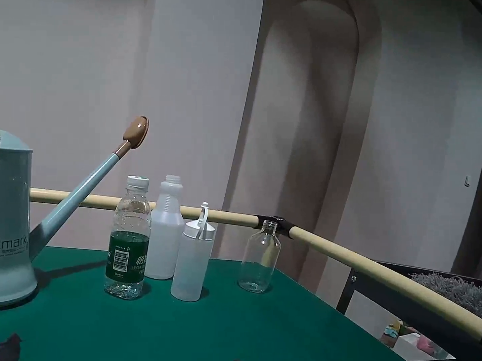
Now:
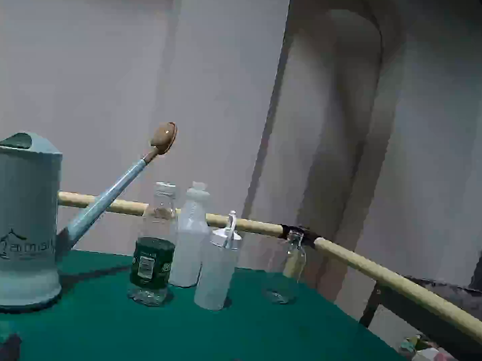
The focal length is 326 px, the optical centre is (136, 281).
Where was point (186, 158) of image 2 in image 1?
[162, 150]
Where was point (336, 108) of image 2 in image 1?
[312, 99]
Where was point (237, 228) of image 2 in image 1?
[210, 220]
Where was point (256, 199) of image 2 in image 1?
[236, 190]
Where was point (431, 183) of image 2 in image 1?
[409, 170]
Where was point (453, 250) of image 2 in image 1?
[433, 236]
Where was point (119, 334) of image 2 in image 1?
[95, 328]
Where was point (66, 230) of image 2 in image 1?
[39, 226]
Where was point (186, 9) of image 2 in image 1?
[160, 3]
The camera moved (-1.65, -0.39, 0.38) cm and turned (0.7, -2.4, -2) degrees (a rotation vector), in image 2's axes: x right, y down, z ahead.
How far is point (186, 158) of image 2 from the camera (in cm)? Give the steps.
Match in image 1: (162, 150)
Lens distortion: small
Corrected for the turn = (162, 150) rotated by (-0.7, 2.4, 2) degrees = (180, 155)
Parallax in x = 180 - 186 = -6 px, too small to triangulate
Estimated depth ≈ 145.6 cm
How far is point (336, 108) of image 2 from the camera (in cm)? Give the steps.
Match in image 1: (312, 99)
Lens distortion: too large to triangulate
Estimated depth ≈ 166.9 cm
